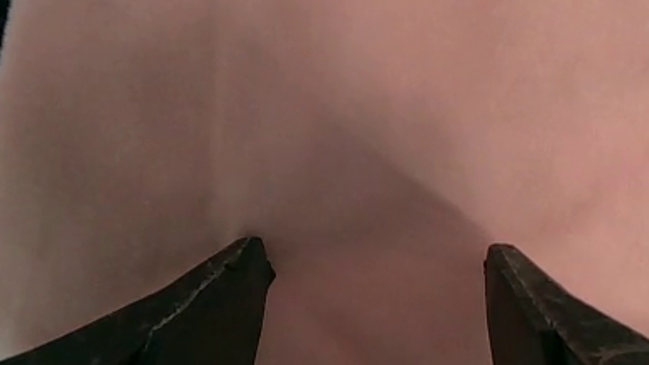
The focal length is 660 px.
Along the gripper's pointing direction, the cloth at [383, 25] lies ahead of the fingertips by 5 cm.
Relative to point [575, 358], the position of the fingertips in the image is higher.
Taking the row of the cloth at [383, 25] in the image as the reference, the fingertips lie below it.
